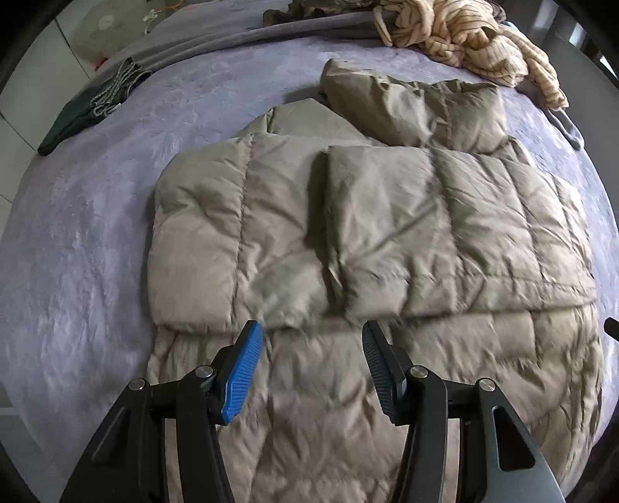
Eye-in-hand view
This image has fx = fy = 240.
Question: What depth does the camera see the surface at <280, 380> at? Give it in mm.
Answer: roughly 153 mm

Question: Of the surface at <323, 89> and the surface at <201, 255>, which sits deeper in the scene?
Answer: the surface at <323, 89>

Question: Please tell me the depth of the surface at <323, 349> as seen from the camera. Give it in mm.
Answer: roughly 158 mm

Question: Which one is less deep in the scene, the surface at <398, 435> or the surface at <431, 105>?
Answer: the surface at <398, 435>

